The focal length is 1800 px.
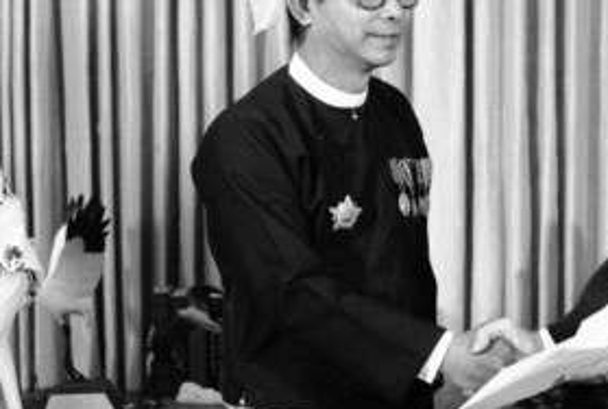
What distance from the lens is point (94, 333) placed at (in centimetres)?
384

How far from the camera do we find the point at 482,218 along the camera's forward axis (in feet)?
12.5

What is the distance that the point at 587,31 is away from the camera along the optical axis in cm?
380

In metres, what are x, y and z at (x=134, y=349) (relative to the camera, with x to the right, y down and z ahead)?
(-0.37, 0.31, 3.85)

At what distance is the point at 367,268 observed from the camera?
2.69 m

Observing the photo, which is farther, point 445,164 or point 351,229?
point 445,164

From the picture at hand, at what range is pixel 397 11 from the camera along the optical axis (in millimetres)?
2721

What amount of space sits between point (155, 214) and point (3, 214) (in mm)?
919

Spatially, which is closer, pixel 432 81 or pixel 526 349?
pixel 526 349

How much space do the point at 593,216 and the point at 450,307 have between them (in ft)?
1.21

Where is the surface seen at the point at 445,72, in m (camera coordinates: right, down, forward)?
(0.30, -0.28, 3.78)

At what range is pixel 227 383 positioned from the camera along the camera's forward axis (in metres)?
2.78

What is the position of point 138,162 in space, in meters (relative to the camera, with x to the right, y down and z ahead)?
(-0.35, -0.09, 3.82)

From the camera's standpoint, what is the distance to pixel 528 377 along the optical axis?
2045 millimetres

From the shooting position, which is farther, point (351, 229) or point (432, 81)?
point (432, 81)

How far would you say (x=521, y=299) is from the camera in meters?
3.84

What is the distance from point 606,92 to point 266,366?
1.38 m

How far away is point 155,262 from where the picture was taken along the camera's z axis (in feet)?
12.6

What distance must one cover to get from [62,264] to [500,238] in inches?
38.3

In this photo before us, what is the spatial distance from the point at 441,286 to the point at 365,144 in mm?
1148

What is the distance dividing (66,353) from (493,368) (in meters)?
1.47
